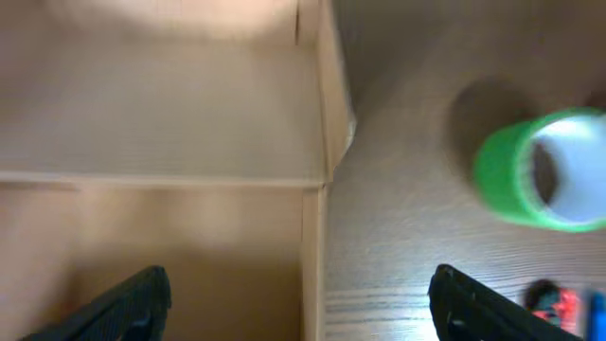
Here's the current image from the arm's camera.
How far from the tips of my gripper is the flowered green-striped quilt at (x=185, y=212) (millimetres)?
not in this picture
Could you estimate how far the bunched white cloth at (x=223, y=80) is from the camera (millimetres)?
no bunched white cloth in view
